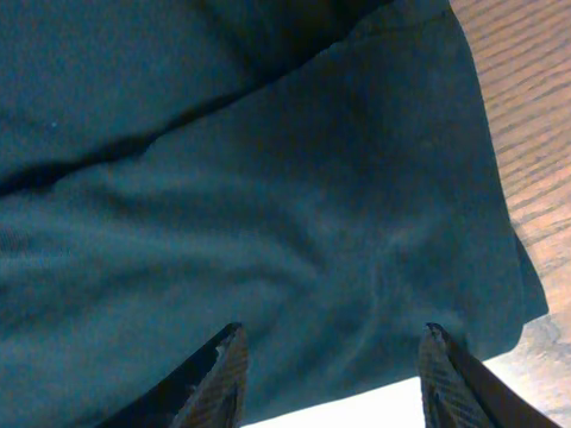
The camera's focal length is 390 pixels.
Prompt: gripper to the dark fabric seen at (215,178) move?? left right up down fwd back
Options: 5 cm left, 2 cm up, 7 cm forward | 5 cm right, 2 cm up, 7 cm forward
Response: 5 cm left, 2 cm up, 7 cm forward

